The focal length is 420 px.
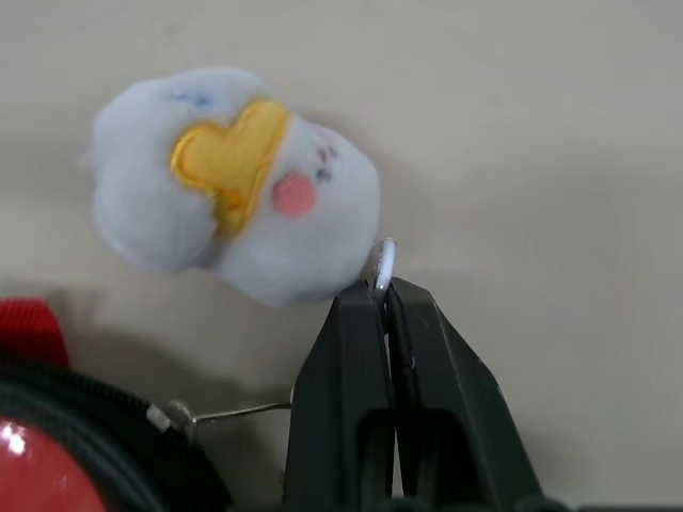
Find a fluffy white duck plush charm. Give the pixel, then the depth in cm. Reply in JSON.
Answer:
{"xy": [236, 181], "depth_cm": 8.7}

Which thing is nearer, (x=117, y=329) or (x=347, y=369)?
(x=347, y=369)

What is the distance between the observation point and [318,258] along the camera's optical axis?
0.091 m

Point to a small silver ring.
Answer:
(383, 266)

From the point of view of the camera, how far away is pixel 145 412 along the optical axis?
100mm

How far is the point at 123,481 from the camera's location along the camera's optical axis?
8.8cm

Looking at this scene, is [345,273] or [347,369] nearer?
[347,369]

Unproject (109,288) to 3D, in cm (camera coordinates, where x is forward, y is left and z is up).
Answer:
(11.7, 6.3, -0.9)

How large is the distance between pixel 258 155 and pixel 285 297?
0.101 ft

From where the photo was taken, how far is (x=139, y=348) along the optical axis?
0.113 metres

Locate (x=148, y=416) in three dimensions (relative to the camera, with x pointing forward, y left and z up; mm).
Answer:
(99, 44, -38)

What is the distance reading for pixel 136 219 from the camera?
0.274ft

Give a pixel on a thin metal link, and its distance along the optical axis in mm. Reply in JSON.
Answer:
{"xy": [233, 414], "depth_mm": 107}

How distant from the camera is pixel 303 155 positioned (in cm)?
8.7

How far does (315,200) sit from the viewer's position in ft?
0.294

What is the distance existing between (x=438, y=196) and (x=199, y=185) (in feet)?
0.237

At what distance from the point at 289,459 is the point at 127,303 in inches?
3.11

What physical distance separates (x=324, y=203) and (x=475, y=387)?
0.156 feet

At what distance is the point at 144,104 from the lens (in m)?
0.088
